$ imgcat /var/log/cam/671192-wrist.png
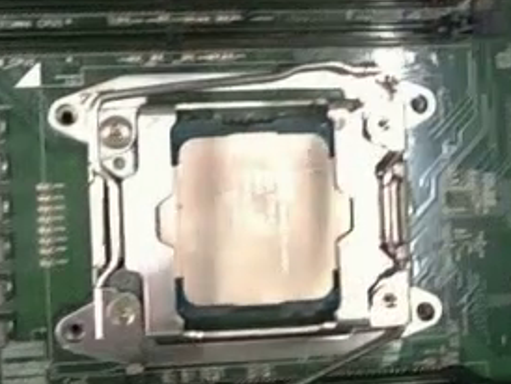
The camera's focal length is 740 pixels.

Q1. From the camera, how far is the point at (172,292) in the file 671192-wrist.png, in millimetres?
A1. 189 mm

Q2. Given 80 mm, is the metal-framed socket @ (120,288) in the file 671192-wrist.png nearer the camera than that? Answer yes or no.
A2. no

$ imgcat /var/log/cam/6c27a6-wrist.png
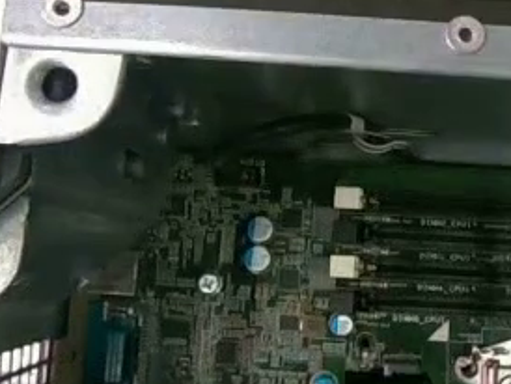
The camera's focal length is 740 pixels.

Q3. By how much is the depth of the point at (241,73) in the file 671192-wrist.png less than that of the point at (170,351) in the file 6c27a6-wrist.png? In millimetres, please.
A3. 46 mm

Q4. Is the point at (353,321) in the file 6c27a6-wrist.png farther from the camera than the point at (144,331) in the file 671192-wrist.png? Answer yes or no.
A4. yes

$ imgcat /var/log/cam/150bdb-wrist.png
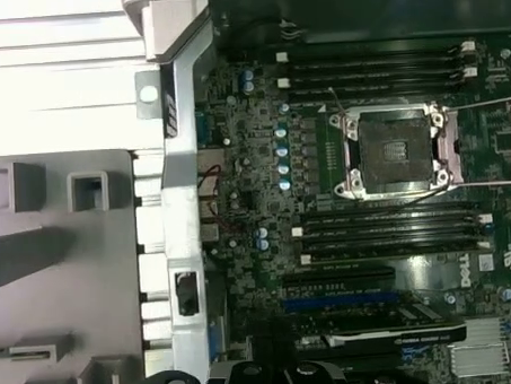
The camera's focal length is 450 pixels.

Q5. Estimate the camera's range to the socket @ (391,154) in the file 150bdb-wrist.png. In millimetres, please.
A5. 361 mm

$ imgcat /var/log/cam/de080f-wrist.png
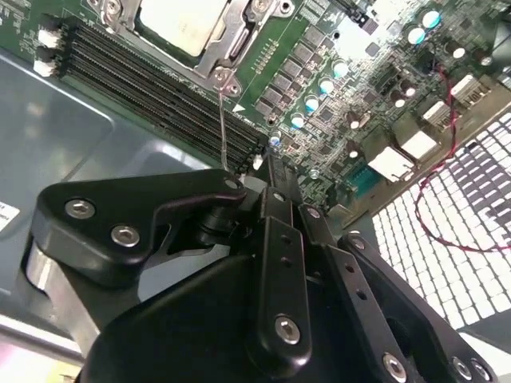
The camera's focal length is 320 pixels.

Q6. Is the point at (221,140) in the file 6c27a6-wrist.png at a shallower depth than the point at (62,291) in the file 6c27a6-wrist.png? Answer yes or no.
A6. no

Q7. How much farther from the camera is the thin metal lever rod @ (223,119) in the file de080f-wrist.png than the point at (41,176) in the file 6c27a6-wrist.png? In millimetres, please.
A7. 106 mm

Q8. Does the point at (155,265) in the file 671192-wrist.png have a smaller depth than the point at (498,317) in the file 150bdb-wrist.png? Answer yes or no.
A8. yes

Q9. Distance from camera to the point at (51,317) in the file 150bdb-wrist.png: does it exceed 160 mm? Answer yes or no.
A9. yes

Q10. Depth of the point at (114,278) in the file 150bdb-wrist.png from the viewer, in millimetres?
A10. 367 mm

